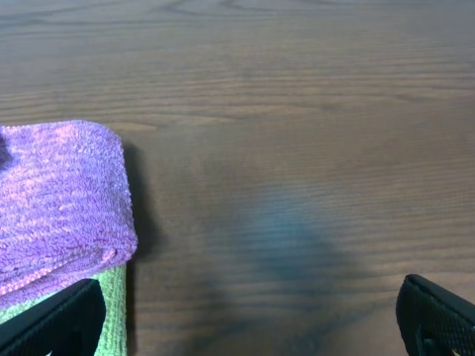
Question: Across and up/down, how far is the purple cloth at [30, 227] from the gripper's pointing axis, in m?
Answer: In the gripper's frame, pointing the fingers straight at the purple cloth at [30, 227] calls for a shift of 0.110 m to the left and 0.023 m down.

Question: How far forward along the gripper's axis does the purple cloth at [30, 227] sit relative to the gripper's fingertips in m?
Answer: Roughly 0.065 m.

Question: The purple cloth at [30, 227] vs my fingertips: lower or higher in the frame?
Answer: In the frame, the purple cloth at [30, 227] appears higher than the fingertips.

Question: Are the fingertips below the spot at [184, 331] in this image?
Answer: No.

